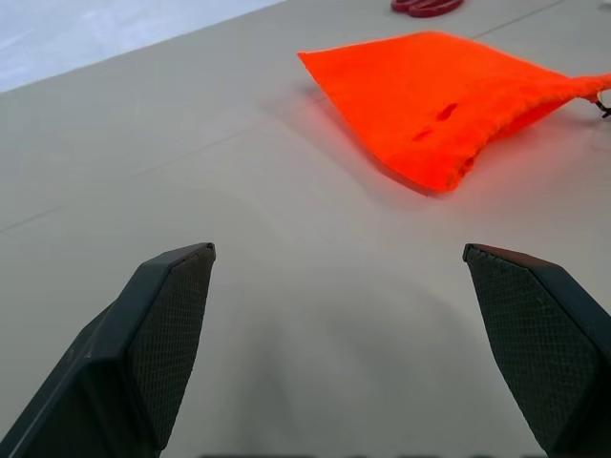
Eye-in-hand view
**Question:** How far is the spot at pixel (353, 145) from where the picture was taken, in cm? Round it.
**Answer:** 26

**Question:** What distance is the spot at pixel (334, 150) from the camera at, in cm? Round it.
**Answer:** 26

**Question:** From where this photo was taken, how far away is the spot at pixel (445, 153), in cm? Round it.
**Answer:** 21

